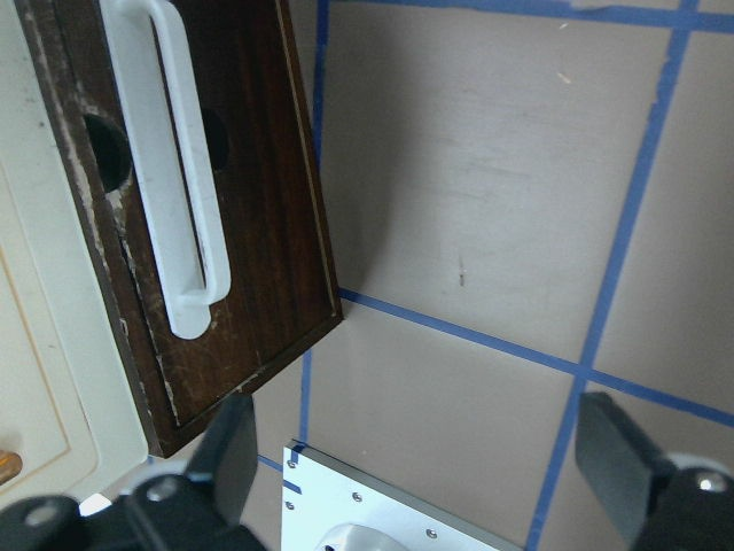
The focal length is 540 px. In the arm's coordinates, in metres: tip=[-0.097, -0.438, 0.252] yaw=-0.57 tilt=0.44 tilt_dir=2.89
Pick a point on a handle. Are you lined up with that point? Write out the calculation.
Handle: pixel (192, 284)
Where the gripper would land: (545, 218)
Gap right in the picture ≈ -0.172 m
Gap up in the picture ≈ -0.017 m
Picture right, in the arm's axes = (cos(yaw), sin(yaw)) = (cos(-0.57), sin(-0.57)) = (0.842, -0.540)
Picture up, in the arm's axes = (-sin(yaw), cos(yaw)) = (0.540, 0.842)
Move = gap right × picture right + gap up × picture up = -0.172 × (0.842, -0.540) + (-0.017) × (0.540, 0.842) = (-0.154, 0.079) m
Goal = tip + move = (-0.097, -0.438) + (-0.154, 0.079) = (-0.251, -0.359) m
Length of the move = √((-0.154)² + 0.079²) = 0.173 m
Lined up (within 0.02 m)? 0.173 ≥ 0.02, so no
